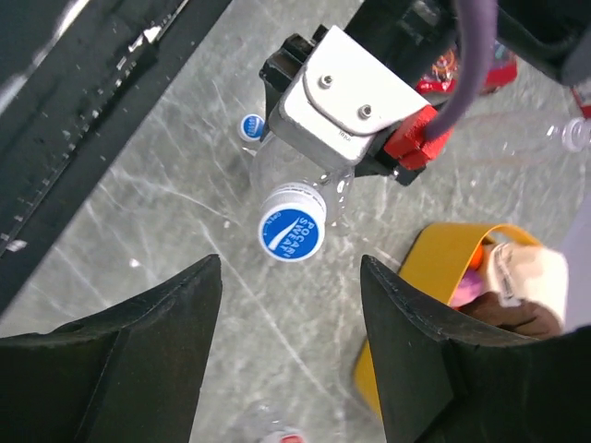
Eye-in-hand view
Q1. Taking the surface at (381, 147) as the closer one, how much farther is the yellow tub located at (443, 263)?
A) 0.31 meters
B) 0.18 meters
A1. A) 0.31 meters

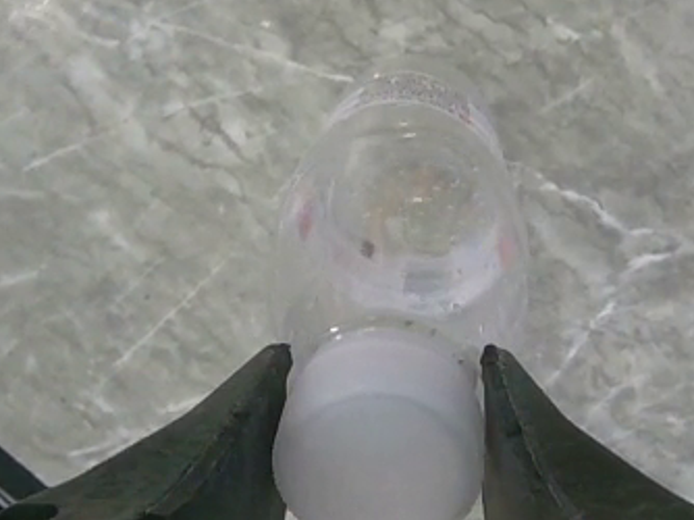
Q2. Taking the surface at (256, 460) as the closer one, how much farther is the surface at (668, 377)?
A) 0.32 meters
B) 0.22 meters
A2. A) 0.32 meters

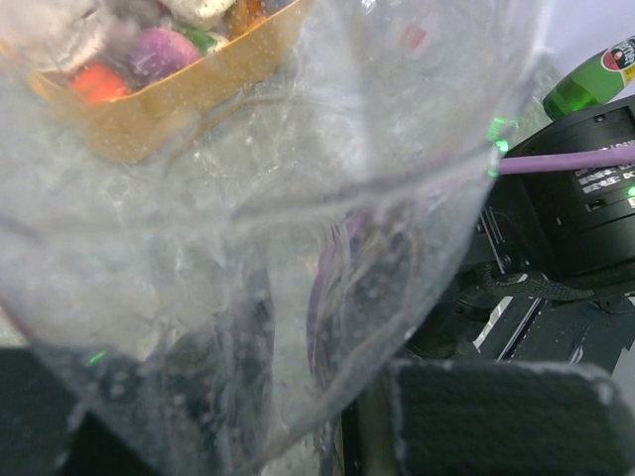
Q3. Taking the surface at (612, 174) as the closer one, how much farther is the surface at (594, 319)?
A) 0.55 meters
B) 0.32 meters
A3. B) 0.32 meters

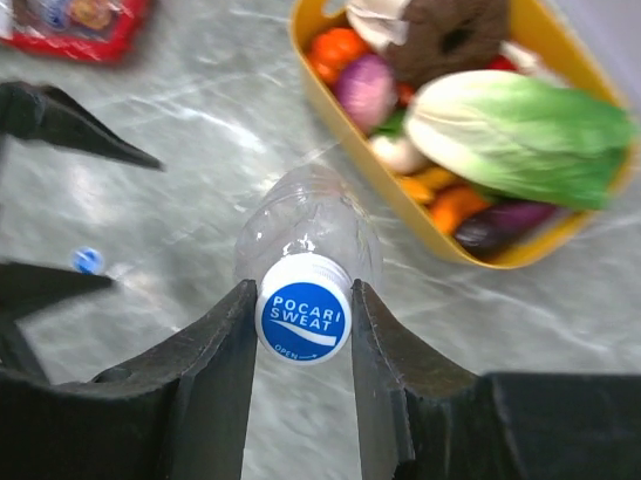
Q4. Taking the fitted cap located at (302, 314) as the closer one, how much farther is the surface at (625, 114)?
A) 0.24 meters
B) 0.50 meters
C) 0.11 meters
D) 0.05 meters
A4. A) 0.24 meters

